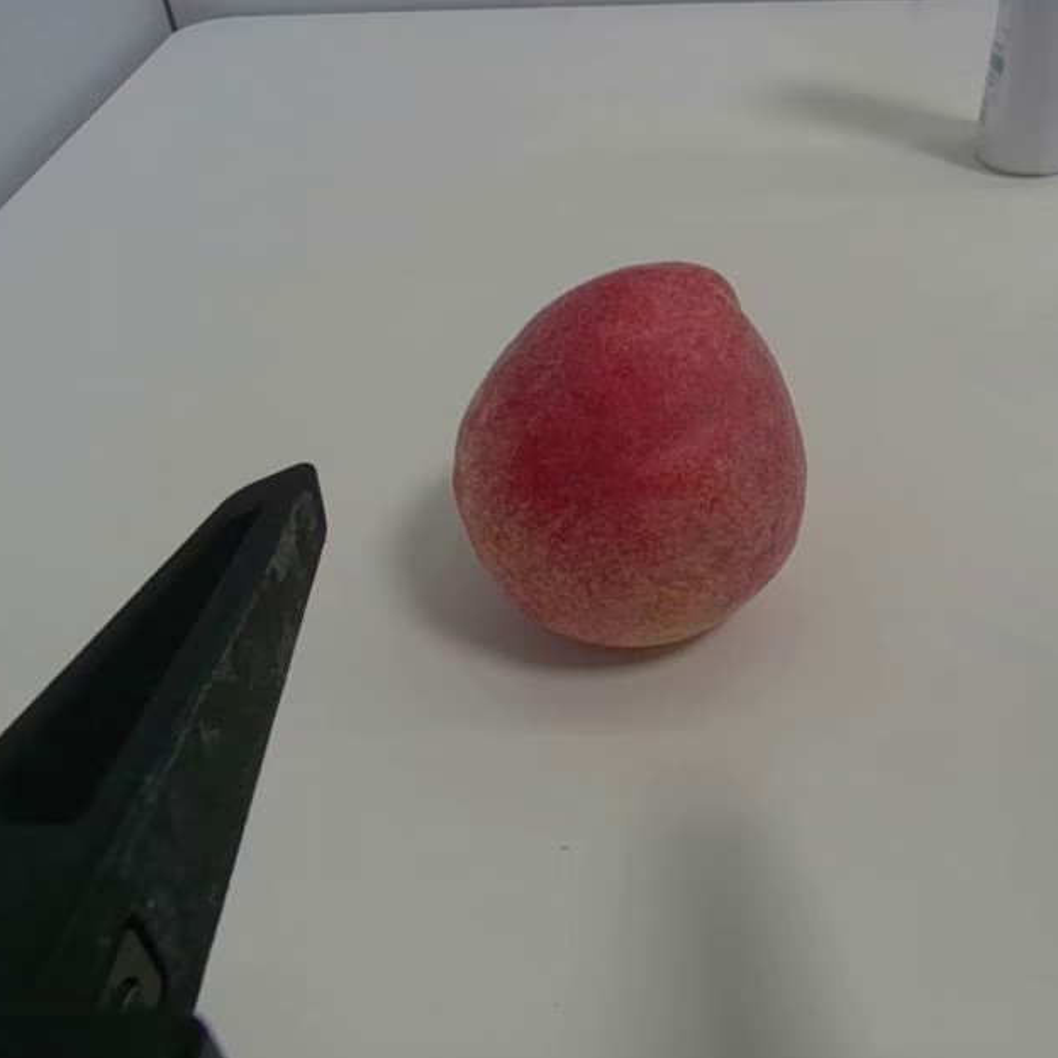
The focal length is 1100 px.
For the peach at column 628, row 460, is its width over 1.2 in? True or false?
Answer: true
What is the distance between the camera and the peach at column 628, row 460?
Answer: Around 7.8 in.
